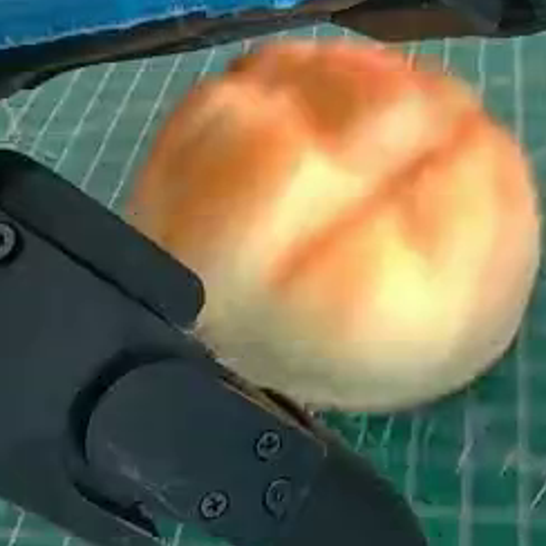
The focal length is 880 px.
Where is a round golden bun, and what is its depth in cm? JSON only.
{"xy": [341, 222], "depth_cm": 14.3}
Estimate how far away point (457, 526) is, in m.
0.144
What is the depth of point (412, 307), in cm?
14.1
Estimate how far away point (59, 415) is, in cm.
8.0
